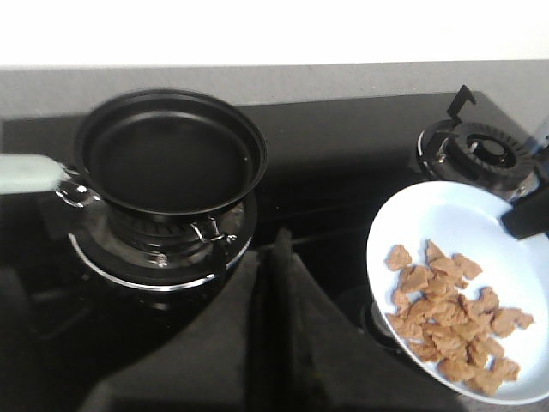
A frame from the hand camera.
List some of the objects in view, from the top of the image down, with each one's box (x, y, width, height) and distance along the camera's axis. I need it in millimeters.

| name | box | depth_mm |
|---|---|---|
| black frying pan | [0, 89, 267, 132] | 397 |
| black gas stove | [0, 93, 530, 319] | 83 |
| brown meat piece | [425, 239, 20, 25] | 363 |
| brown meat piece | [385, 245, 27, 26] | 349 |
| brown meat piece | [452, 253, 30, 27] | 363 |
| brown meat piece | [430, 257, 32, 26] | 352 |
| brown meat piece | [401, 265, 30, 29] | 339 |
| brown meat piece | [392, 288, 19, 26] | 328 |
| brown meat piece | [407, 298, 30, 26] | 323 |
| brown meat piece | [491, 308, 31, 29] | 334 |
| brown meat piece | [516, 312, 18, 17] | 337 |
| brown meat piece | [386, 313, 37, 26] | 315 |
| brown meat piece | [452, 320, 29, 22] | 320 |
| brown meat piece | [485, 337, 19, 21] | 319 |
| brown meat piece | [467, 339, 23, 28] | 310 |
| brown meat piece | [407, 342, 35, 20] | 306 |
| brown meat piece | [492, 358, 29, 23] | 306 |
| brown meat piece | [437, 359, 38, 23] | 298 |
| brown meat piece | [465, 369, 38, 27] | 296 |

